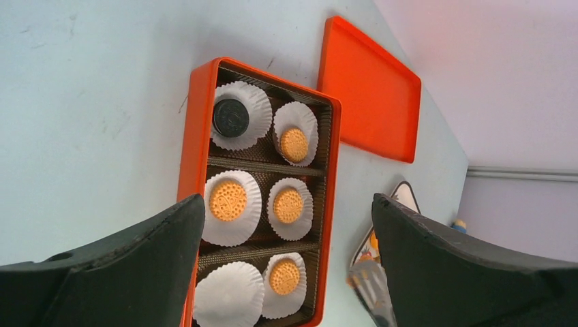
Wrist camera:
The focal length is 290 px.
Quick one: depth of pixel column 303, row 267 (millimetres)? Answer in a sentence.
Seen from the camera, pixel column 303, row 267 lies at a depth of 432 mm.
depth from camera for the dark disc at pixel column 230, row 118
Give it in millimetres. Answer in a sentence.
Measured from the camera, the dark disc at pixel column 230, row 118 is 348 mm away.
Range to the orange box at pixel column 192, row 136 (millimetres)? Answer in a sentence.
Measured from the camera, the orange box at pixel column 192, row 136 is 307 mm away.
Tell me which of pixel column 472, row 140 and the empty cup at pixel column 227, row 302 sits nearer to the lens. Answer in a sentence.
Comparing pixel column 472, row 140 with the empty cup at pixel column 227, row 302, the nearer to the camera is the empty cup at pixel column 227, row 302.
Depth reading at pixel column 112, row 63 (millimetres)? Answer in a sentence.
From the viewpoint of this photo, pixel column 112, row 63 is 279 mm away.
